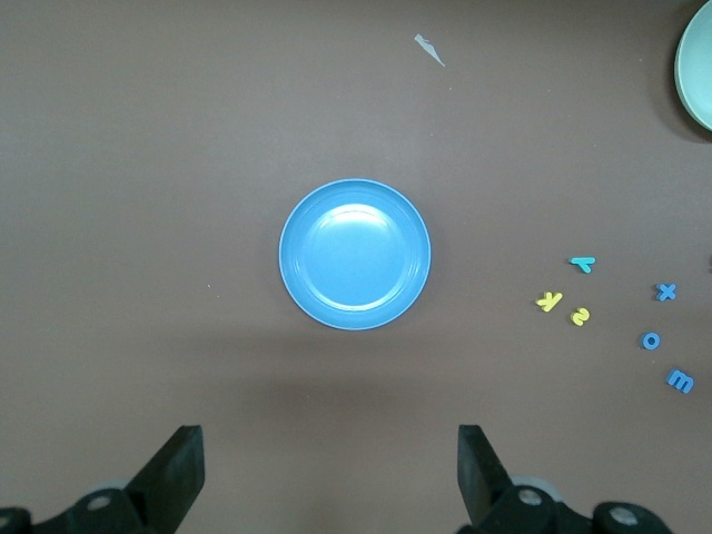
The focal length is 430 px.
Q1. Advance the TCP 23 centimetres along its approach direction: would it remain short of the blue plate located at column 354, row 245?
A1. yes

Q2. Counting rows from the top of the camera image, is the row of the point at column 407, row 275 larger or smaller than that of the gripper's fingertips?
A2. smaller

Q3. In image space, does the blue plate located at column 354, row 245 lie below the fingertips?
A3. no

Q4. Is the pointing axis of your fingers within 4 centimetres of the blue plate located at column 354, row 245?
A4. no

